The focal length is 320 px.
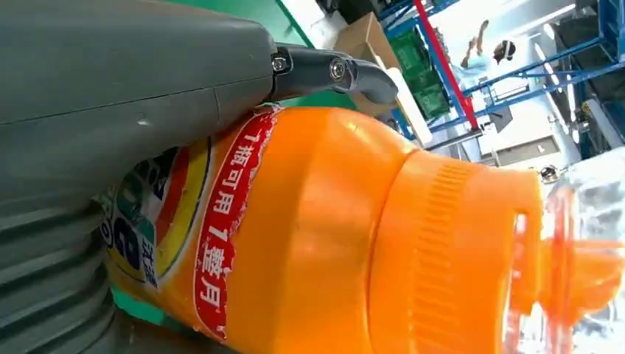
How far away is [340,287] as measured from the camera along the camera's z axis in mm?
115

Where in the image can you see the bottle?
(354, 236)

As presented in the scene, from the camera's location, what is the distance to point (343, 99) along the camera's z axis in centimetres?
84.0
